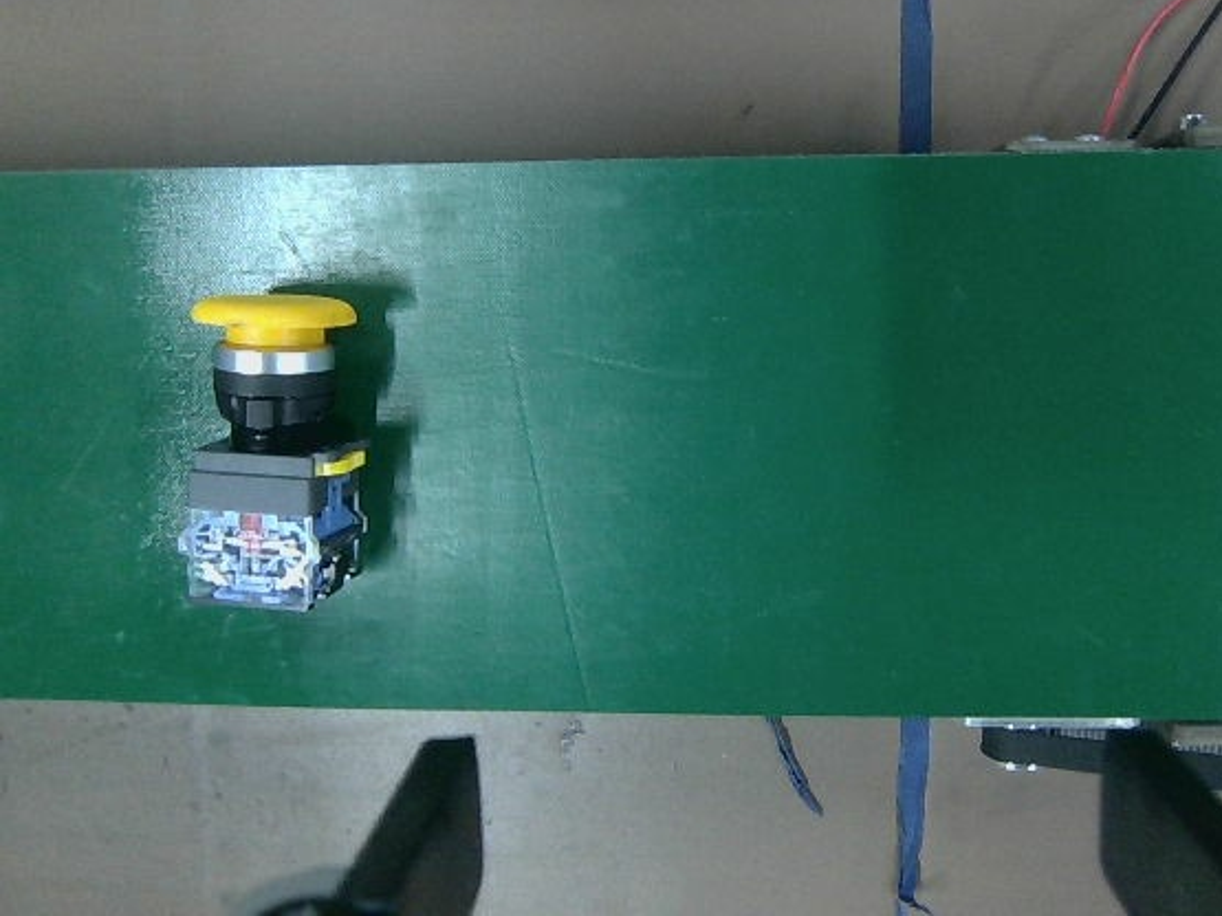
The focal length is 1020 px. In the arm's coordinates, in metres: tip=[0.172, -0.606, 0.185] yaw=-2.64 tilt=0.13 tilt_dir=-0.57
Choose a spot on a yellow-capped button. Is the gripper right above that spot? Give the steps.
Yellow-capped button: pixel (280, 322)
Going straight down, the gripper lands at: (781, 600)
Gap right in the image ≈ -0.126 m
Gap up in the image ≈ 0.077 m
Image right, in the arm's axes = (cos(yaw), sin(yaw)) = (cos(-2.64), sin(-2.64)) = (-0.877, -0.481)
Image up, in the arm's axes = (-sin(yaw), cos(yaw)) = (0.481, -0.877)
Move = gap right × image right + gap up × image up = -0.126 × (-0.877, -0.481) + 0.077 × (0.481, -0.877) = (0.148, -0.007) m
Goal = tip + move = (0.172, -0.606) + (0.148, -0.007) = (0.320, -0.613) m
Length of the move = √(0.148² + (-0.007)²) = 0.148 m
Lined up (within 0.02 m)? 0.148 ≥ 0.02, so no
